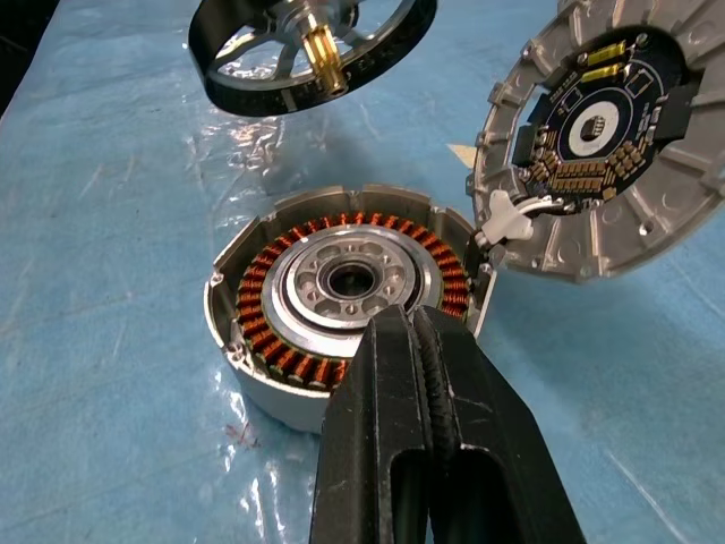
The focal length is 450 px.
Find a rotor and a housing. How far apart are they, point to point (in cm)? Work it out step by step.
Rotor: pixel (313, 45), depth ≈ 14.9 cm
Housing: pixel (346, 289), depth ≈ 15.5 cm
Offset in the image plane ≈ 8.3 cm
Depth offset = 15.5 - 14.9 = 0.6 cm
Straight-line distance = sqrt(offset in the image plane^2 + depth offset^2) = sqrt(8.3^2 + 0.6^2) = 8.3 cm
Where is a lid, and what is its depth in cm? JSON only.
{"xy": [606, 137], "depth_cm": 12.3}
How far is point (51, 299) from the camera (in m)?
0.193
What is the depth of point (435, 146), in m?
0.259
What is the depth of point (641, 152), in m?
0.113
